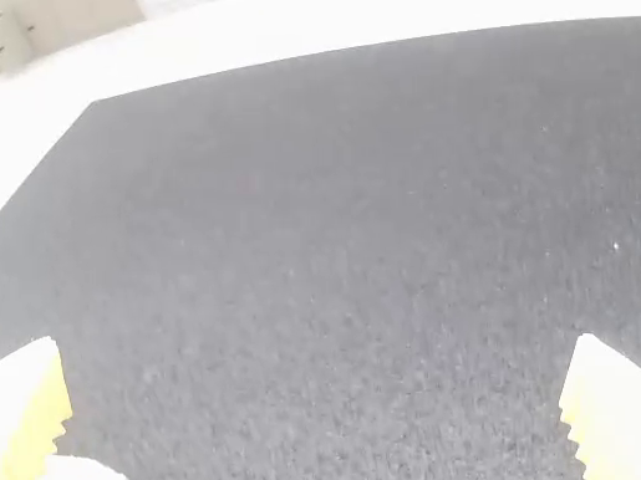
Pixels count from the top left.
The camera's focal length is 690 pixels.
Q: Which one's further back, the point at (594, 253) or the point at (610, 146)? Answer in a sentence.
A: Ranking the point at (594, 253) and the point at (610, 146) by depth, the farther comes out as the point at (610, 146).
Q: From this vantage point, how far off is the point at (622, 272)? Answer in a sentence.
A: The camera depth at the point at (622, 272) is 16.3 inches.
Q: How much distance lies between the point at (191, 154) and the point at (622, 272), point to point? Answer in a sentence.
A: The estimated distance from the point at (622, 272) to the point at (191, 154) is 18.9 inches.
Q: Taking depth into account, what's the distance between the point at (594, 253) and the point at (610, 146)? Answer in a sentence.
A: From the point at (594, 253) to the point at (610, 146) it is 4.9 inches.
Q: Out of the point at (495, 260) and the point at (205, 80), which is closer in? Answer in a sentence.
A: Between the point at (495, 260) and the point at (205, 80), the one closer to the camera is the point at (495, 260).
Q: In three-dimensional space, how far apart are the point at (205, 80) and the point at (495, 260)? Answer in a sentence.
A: The actual distance between the point at (205, 80) and the point at (495, 260) is close to 21.5 inches.
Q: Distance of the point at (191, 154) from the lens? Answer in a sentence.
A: The camera is separated from the point at (191, 154) by 28.9 inches.
